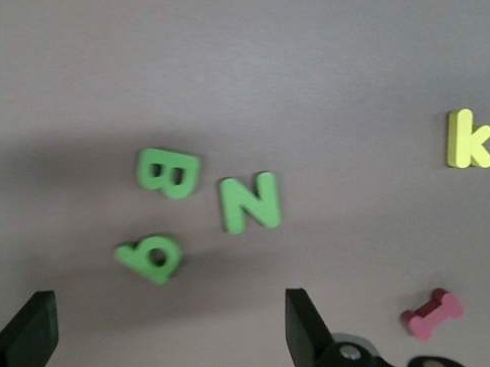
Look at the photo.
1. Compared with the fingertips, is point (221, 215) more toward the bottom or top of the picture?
top
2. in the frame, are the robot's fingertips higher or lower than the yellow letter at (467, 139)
lower
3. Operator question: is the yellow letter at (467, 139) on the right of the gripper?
yes
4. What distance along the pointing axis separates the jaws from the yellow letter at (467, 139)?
61 millimetres
